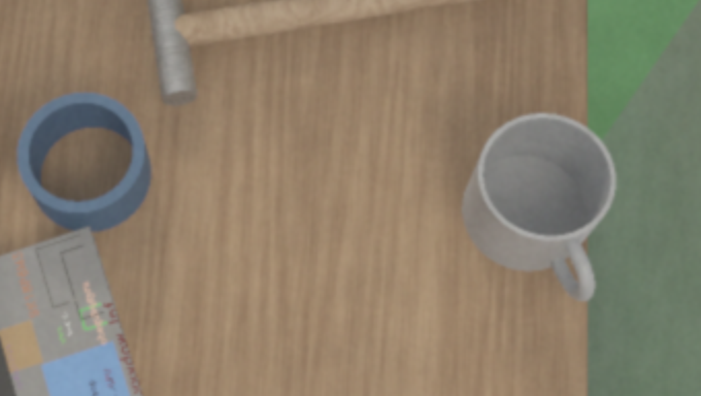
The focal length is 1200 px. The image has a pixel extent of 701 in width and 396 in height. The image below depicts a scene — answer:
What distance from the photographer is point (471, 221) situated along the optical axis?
0.865 meters

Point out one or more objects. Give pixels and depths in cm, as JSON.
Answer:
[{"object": "hammer", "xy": [302, 11], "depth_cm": 90.9}, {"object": "mug", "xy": [541, 196], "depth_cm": 89.3}]

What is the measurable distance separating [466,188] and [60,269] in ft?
0.977

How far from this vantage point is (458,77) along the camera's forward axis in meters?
0.925

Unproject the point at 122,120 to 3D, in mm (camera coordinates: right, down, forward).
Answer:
(-164, -56, 850)

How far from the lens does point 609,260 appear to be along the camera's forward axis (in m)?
1.398

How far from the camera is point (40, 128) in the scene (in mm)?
850

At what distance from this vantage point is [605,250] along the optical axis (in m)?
1.421

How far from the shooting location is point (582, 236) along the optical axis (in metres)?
0.820

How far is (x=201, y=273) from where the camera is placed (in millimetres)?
865

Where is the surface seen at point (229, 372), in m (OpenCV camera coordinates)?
(-0.085, 0.124, 0.843)

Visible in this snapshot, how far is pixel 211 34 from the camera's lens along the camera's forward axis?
0.904 meters

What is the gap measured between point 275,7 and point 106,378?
0.306 meters
